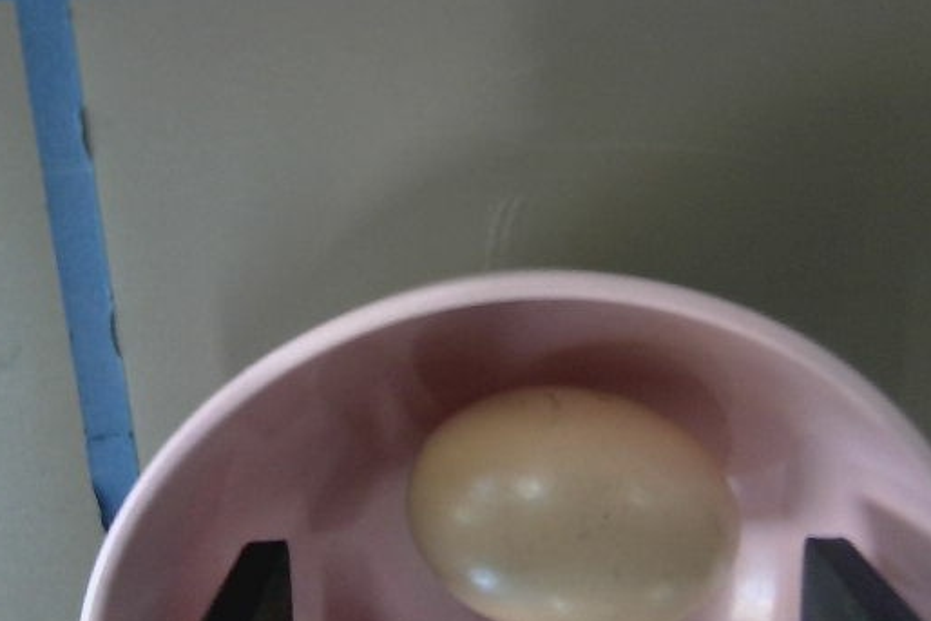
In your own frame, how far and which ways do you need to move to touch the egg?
Head 0.3 cm to the right, 1.8 cm up and 2.1 cm back.

